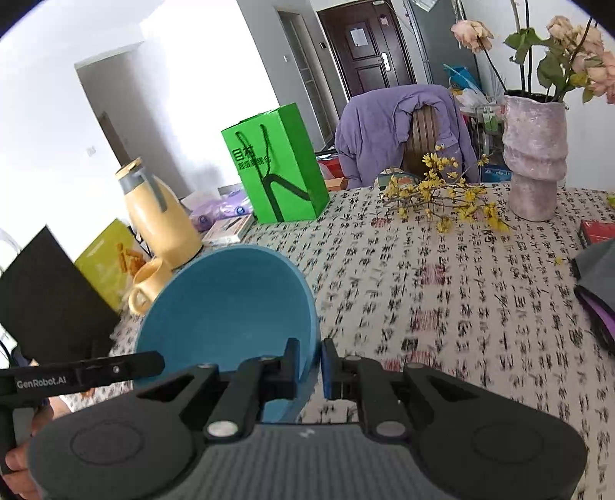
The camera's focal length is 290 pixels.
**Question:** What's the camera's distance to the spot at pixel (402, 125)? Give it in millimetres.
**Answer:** About 987 millimetres.

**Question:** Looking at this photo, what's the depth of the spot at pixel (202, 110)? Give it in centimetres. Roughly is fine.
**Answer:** About 272 centimetres.

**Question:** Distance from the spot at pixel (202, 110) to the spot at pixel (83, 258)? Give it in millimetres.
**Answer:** About 2913 millimetres.

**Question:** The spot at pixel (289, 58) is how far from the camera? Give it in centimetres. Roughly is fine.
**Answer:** About 258 centimetres.

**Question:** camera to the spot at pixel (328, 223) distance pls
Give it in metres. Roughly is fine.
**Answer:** About 0.64 metres.

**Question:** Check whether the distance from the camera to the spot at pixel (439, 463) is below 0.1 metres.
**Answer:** Yes.

